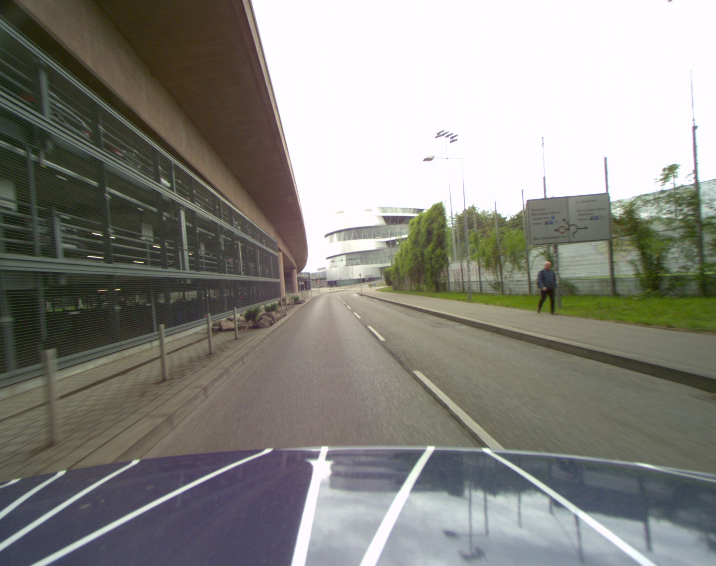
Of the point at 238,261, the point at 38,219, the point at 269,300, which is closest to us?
the point at 38,219

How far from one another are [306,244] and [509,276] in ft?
164

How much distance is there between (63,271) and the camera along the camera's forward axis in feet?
17.4

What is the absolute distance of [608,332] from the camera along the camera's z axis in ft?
27.4

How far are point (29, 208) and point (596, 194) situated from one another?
18916 mm

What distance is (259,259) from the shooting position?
72.8 feet

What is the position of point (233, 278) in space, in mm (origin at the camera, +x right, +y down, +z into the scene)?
(-6544, -239, 15636)

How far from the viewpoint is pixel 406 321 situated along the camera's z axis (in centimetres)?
1316

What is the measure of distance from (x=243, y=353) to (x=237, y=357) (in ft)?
1.57

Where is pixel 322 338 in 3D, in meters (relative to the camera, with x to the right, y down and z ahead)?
(-1.21, 1.76, 9.92)

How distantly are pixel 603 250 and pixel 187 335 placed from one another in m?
17.5

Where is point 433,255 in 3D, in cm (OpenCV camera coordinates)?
(640, -242, 2884)

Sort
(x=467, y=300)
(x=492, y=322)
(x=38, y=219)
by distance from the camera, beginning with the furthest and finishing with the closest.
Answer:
(x=467, y=300), (x=492, y=322), (x=38, y=219)

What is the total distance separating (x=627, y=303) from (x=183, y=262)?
15.7 m

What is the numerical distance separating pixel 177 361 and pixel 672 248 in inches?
681

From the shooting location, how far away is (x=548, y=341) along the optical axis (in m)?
7.57

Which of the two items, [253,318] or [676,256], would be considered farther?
[676,256]

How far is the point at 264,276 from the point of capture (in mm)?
23465

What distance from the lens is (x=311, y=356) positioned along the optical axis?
7.53m

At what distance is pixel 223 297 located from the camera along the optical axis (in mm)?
13998

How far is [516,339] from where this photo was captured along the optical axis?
8.33m

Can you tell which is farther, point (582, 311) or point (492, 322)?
point (582, 311)

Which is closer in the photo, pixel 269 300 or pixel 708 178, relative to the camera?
pixel 708 178
